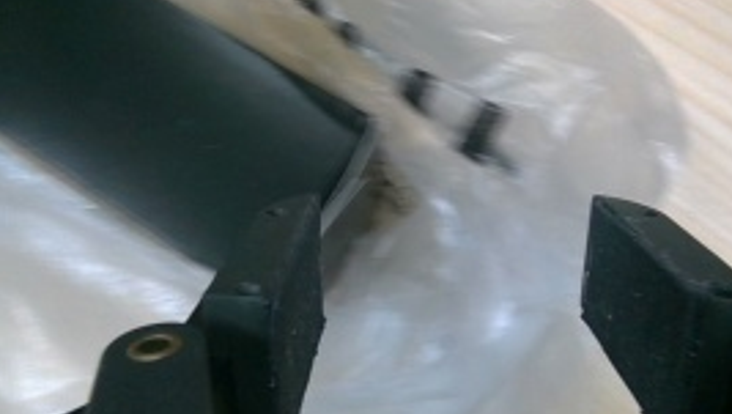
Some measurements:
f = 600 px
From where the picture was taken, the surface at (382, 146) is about 18.8 centimetres away.
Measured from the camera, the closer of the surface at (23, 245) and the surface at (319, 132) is the surface at (319, 132).
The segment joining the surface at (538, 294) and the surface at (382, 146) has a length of 6.6 centimetres.
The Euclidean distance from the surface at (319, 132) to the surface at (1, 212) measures 11.2 centimetres.
